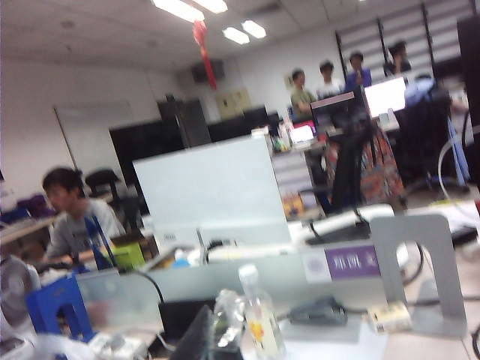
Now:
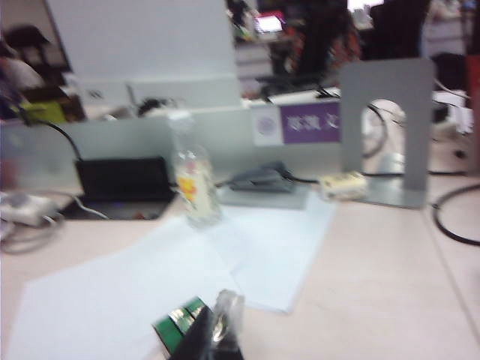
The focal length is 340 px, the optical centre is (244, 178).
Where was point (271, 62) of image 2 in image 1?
[307, 167]
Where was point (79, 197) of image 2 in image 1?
[161, 335]
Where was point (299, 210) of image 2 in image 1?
[354, 343]
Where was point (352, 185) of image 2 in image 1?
[397, 318]
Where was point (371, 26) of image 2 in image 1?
[398, 126]
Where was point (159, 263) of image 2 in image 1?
out of view
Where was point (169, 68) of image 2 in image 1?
[229, 216]
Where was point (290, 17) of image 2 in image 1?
[320, 125]
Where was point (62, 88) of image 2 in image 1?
[141, 230]
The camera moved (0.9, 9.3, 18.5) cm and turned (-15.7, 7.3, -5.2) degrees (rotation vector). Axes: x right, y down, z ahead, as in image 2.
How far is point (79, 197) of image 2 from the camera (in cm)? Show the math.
Match in image 1: (161, 335)
Lens distortion: small
With the camera's turn undone = (161, 335) rotated by (15.7, -7.3, 5.2) degrees = (113, 227)
Parallax in x = 113 - 79 = 34 px
Pixels from centre = 113 - 244 = -131 px
Depth = (focal length * move right - pixels from centre * move ahead) / parallax = (340 * 0.9 - (-131) * 18.5) / 34 = (306 - (-2423.5)) / 34 = 2729.5 / 34 = 80.3 cm
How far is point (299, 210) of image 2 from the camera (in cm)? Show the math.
Match in image 1: (354, 343)
Lens distortion: small
With the camera's turn undone = (354, 343) rotated by (15.7, -7.3, 5.2) degrees = (291, 242)
Parallax in y = 242 - 210 = 32 px
Pixels from centre = 242 - 178 = 64 px
Depth = (focal length * move down - pixels from centre * move ahead) / parallax = (340 * 9.3 - 64 * 18.5) / 32 = (3162 - 1184) / 32 = 1978 / 32 = 61.8 cm
